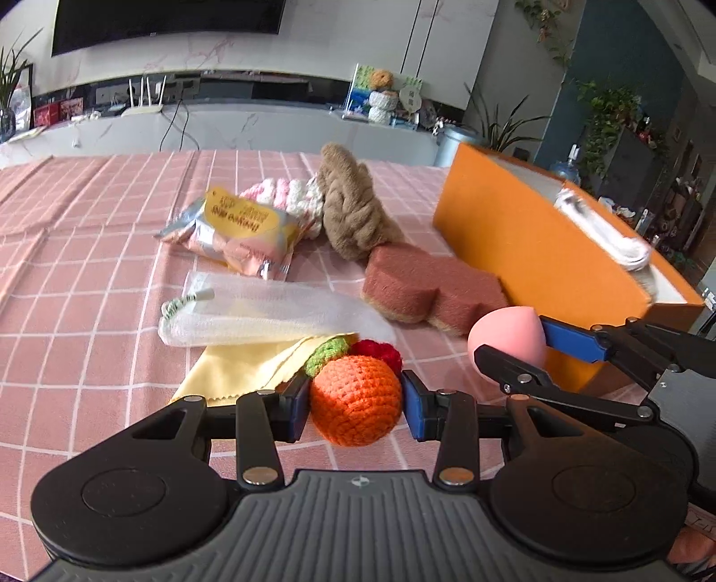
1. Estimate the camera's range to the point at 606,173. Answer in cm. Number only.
196.6
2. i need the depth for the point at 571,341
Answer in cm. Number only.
17.0
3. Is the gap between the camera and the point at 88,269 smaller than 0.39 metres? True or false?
true
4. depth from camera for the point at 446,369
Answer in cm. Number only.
23.6
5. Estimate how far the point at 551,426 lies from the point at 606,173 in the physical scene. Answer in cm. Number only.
286.8
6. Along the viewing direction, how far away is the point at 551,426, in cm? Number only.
7.6
